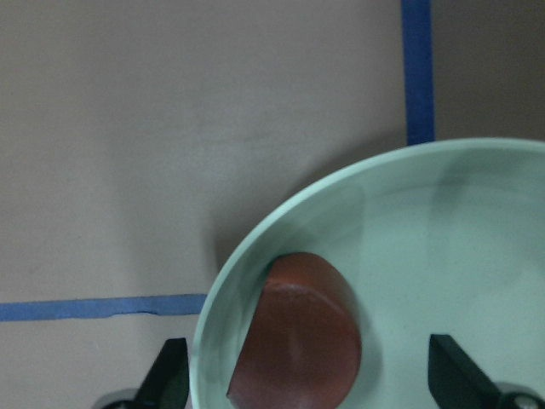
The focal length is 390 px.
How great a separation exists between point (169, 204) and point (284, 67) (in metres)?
0.07

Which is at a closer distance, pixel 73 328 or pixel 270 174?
pixel 270 174

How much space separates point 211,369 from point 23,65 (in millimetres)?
145

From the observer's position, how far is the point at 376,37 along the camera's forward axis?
0.14 metres

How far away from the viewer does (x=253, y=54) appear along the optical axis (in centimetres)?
14.8

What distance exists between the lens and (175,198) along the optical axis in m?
0.17

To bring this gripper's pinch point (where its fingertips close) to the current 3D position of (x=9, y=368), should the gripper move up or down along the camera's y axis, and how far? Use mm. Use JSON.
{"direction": "down", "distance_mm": 26}

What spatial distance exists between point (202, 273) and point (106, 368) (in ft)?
0.24

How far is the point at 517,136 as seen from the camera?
0.14 m

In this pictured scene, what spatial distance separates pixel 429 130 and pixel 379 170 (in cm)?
3.4

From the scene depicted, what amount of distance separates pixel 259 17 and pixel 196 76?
0.105 feet

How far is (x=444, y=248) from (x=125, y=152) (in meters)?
0.13

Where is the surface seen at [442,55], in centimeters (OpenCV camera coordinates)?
(5.9, -5.3, 13.9)

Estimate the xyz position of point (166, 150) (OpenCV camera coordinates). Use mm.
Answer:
(-44, -23, 162)

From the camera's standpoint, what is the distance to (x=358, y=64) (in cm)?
14.3

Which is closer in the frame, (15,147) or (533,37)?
(533,37)

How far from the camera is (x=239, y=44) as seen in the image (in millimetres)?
148

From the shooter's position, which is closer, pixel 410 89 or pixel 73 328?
pixel 410 89

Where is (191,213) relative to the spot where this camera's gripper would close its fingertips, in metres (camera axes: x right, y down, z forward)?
(-0.048, -0.054, 0.007)

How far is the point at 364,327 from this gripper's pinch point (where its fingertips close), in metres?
0.03

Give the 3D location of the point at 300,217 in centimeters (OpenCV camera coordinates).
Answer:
(0.9, 0.4, 14.1)

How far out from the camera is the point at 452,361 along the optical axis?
125mm

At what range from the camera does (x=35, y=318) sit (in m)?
0.19

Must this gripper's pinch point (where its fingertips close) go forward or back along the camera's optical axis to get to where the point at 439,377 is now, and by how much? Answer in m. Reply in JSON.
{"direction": "back", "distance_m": 0.025}

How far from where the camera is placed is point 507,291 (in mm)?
152
